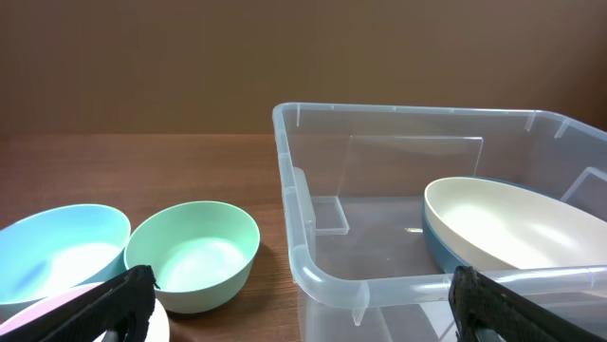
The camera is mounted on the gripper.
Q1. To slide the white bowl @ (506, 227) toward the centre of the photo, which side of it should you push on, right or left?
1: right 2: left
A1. 1: right

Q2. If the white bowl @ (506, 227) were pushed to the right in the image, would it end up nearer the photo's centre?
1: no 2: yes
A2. 1: no

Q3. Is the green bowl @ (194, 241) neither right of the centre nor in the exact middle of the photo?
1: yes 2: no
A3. 1: yes

